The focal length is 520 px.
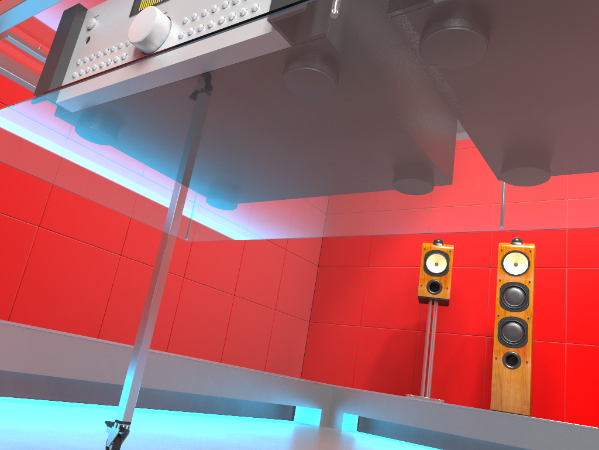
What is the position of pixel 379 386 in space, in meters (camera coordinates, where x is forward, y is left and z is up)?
(3.94, -0.61, -1.23)

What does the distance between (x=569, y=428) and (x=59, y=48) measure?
8.93 feet

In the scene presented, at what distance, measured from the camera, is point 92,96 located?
0.59m

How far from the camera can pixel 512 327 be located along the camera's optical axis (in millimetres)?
3024

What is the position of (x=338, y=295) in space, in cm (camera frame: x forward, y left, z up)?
(442, -33, -60)

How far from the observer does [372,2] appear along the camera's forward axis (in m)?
0.38

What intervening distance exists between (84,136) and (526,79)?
1.80ft

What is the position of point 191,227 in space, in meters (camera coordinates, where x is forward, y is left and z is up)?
(1.06, 0.22, 0.00)

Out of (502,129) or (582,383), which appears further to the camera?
(582,383)

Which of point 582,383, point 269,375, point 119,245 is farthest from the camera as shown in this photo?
point 582,383

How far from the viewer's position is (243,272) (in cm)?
383

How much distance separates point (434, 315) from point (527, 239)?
949 mm

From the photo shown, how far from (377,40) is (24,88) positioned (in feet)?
8.65

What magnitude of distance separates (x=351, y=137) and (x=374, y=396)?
280cm

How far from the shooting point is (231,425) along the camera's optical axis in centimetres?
227

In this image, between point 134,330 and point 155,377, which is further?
point 134,330

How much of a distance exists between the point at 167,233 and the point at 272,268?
2.91 meters

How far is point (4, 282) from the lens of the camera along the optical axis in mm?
2458

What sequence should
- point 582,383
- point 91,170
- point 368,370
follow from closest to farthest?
point 91,170, point 582,383, point 368,370

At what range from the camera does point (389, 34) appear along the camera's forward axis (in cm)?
41

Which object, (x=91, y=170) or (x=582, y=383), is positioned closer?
(x=91, y=170)

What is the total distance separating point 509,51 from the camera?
404 millimetres

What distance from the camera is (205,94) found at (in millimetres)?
543
